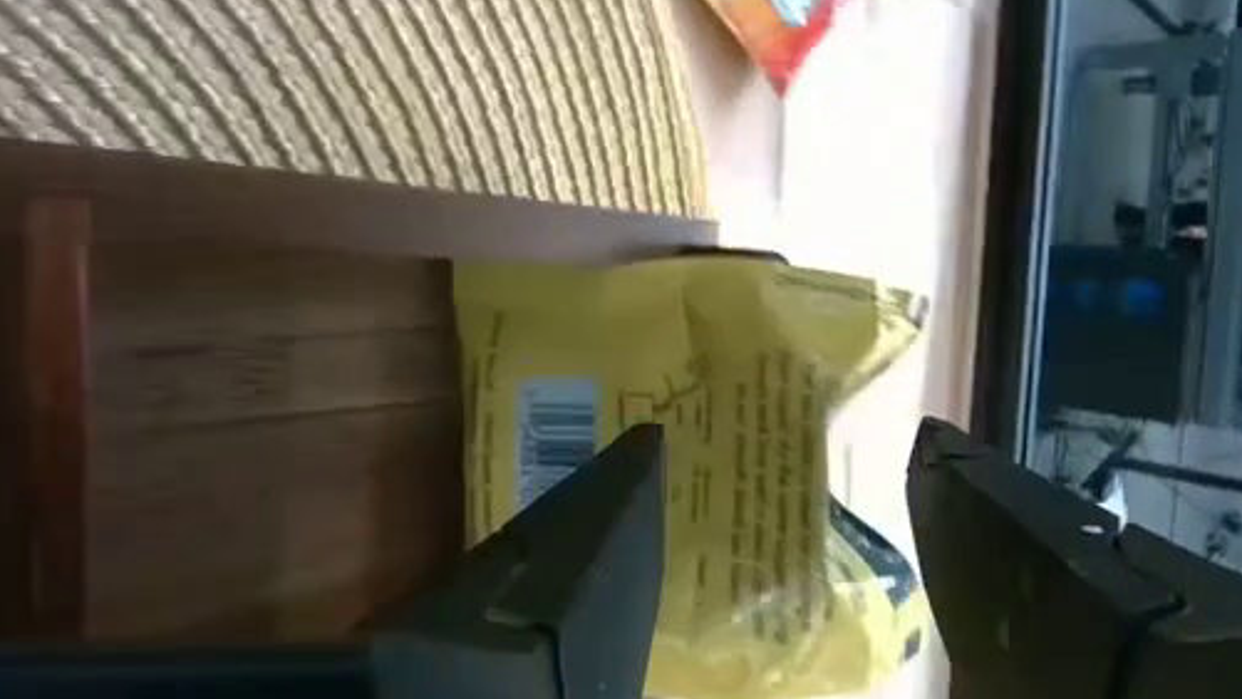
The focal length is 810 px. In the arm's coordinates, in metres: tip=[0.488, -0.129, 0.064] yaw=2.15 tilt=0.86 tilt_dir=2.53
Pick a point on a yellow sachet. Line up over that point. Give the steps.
Yellow sachet: pixel (710, 484)
Spot straight below the gripper: (796, 465)
Gap right in the image ≈ -0.006 m
Gap up in the image ≈ -0.003 m
Image right, in the arm's axes = (cos(yaw), sin(yaw)) = (cos(2.15), sin(2.15)) = (-0.547, 0.837)
Image up, in the arm's axes = (-sin(yaw), cos(yaw)) = (-0.837, -0.547)
Move = gap right × image right + gap up × image up = -0.006 × (-0.547, 0.837) + (-0.003) × (-0.837, -0.547) = (0.006, -0.003) m
Target = tip + move = (0.488, -0.129) + (0.006, -0.003) = (0.494, -0.132) m
Distance to move = √(0.006² + (-0.003)²) = 0.007 m
Already lined up (within 0.02 m)? 0.007 < 0.02, so yes
